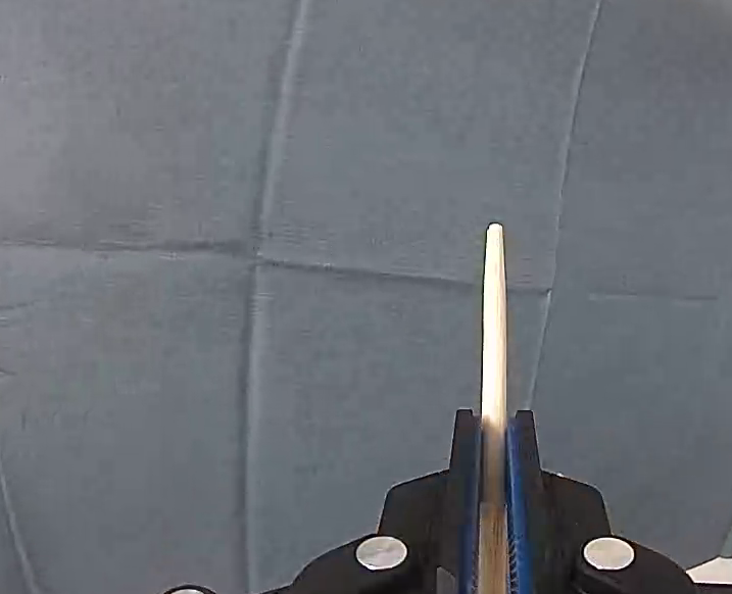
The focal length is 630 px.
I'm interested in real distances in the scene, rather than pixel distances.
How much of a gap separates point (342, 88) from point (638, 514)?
456 millimetres

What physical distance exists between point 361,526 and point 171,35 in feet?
1.089

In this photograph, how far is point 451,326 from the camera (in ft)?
1.335

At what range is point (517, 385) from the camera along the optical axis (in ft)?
1.426

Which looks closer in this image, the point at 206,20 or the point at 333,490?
the point at 206,20

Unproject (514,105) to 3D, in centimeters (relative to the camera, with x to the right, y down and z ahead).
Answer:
(9.5, -12.7, 39.2)

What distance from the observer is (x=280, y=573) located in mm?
402

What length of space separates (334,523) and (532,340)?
0.189 m

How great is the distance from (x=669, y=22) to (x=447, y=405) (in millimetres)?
344

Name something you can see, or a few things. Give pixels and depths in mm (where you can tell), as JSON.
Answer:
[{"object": "wooden chopstick", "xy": [493, 326]}, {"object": "grey cloth backdrop", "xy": [287, 172], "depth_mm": 351}]

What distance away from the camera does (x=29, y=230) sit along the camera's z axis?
30.7 centimetres

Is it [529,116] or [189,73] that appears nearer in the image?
[189,73]

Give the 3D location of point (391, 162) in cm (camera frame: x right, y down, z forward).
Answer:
(1.4, -8.0, 37.1)

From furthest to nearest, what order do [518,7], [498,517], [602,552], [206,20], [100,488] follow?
[518,7] > [100,488] > [206,20] > [498,517] > [602,552]

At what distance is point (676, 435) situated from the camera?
20.40 inches

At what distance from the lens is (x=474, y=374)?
0.420 m

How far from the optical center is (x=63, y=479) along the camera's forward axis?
338mm

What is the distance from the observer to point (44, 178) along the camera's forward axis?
0.999 feet
